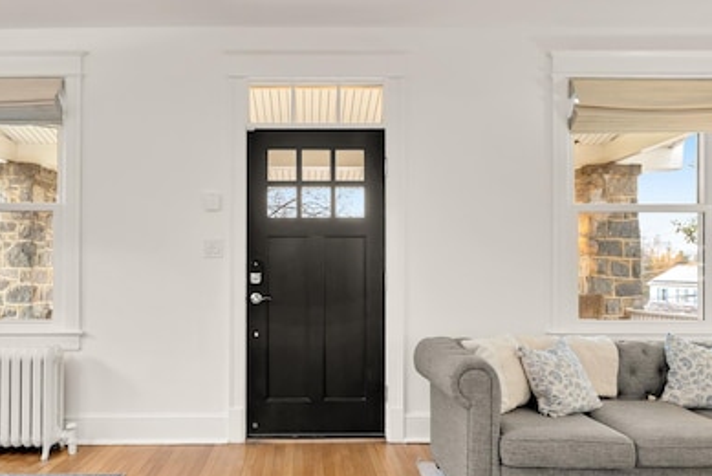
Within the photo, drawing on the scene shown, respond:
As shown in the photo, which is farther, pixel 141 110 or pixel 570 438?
pixel 141 110

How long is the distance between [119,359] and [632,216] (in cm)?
343

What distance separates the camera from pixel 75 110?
376 centimetres

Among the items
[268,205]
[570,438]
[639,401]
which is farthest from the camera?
[268,205]

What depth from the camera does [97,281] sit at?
3.73m

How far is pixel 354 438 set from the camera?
3.85m

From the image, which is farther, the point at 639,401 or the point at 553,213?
the point at 553,213

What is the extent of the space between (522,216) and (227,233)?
1.88m

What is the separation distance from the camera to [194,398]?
148 inches

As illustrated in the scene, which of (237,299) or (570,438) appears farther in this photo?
(237,299)

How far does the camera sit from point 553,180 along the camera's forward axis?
4.03m

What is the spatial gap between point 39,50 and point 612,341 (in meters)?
3.90

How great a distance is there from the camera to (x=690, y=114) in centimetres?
404

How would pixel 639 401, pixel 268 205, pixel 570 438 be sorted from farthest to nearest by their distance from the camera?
pixel 268 205, pixel 639 401, pixel 570 438

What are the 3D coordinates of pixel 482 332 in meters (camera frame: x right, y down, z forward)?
(0.80, 0.61, 3.93)

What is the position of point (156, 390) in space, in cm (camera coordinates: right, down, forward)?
(-127, 98, 373)

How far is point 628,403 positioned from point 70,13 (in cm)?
386

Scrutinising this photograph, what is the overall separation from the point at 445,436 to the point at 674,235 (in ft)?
7.19

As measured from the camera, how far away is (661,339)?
13.2 ft

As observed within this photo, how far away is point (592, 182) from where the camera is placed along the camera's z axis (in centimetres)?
414

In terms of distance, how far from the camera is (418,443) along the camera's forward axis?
3.82m

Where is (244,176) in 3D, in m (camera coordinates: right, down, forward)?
(-0.72, -0.39, 3.84)

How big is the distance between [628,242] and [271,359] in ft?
7.99
